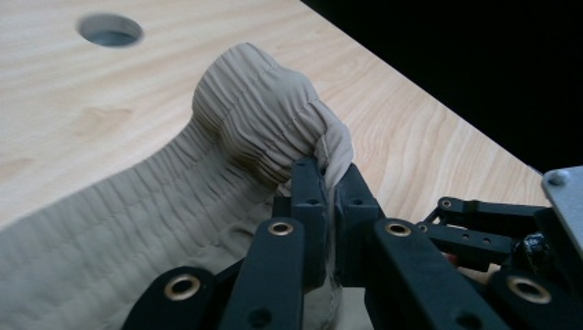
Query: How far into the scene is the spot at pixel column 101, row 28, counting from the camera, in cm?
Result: about 26.1 centimetres
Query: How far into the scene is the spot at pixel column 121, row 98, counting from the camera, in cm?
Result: about 22.3 centimetres
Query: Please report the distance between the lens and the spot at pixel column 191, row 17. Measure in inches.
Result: about 12.2 inches
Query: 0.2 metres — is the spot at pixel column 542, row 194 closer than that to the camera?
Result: no
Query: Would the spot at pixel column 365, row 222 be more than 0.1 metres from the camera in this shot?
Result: no
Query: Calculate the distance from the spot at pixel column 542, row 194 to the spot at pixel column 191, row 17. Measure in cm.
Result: about 42.3 centimetres
